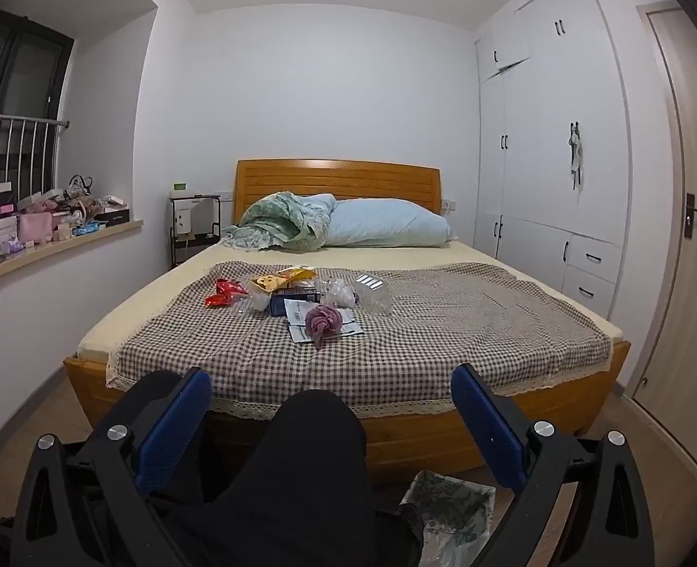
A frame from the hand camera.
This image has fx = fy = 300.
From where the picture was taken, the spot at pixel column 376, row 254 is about 1.65 meters away.
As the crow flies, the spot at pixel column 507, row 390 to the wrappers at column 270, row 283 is 0.65 meters.
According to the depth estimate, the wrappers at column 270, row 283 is 0.77 meters from the camera.
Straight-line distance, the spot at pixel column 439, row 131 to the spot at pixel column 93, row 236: 2.79 meters.
